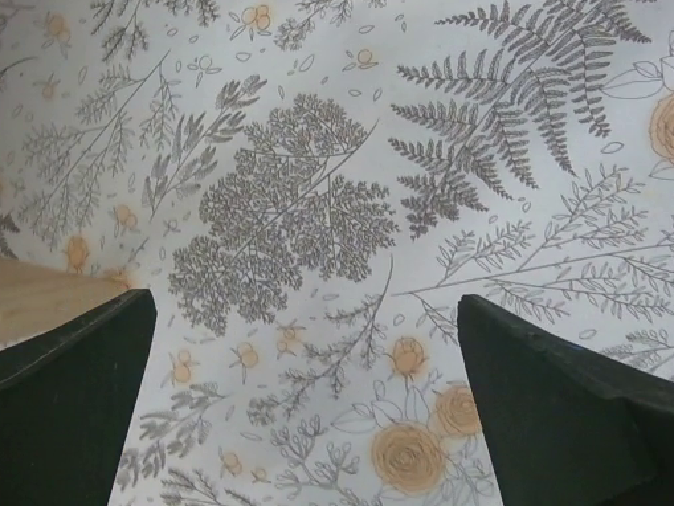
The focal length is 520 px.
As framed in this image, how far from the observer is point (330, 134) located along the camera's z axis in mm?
282

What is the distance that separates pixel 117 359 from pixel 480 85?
0.21 metres

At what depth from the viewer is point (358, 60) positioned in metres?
0.27

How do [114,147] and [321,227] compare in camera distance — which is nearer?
[321,227]

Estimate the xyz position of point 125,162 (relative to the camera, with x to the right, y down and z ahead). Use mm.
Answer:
(-132, -57, 316)

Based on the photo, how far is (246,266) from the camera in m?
0.30

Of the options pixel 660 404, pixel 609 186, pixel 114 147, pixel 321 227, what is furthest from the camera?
pixel 114 147

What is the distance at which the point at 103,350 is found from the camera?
11.6 cm

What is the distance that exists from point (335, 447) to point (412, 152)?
0.17 m

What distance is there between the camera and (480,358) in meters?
0.14

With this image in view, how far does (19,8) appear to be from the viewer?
1.071 feet

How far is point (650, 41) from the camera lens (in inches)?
9.48

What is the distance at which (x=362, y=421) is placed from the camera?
0.29m

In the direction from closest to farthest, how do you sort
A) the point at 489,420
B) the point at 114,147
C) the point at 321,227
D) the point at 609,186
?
1. the point at 489,420
2. the point at 609,186
3. the point at 321,227
4. the point at 114,147

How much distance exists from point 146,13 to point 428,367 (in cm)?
26.3

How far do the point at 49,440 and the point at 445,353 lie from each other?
0.704 feet

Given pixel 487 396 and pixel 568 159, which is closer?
pixel 487 396

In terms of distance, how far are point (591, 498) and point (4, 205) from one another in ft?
1.25

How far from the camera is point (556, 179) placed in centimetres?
25.6

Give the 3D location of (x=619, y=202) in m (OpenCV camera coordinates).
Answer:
(0.133, -0.024, 0.250)

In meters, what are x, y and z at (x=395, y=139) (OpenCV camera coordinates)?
(0.030, -0.059, 0.273)

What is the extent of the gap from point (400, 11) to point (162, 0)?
14.4 centimetres

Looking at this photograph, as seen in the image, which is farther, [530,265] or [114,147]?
[114,147]
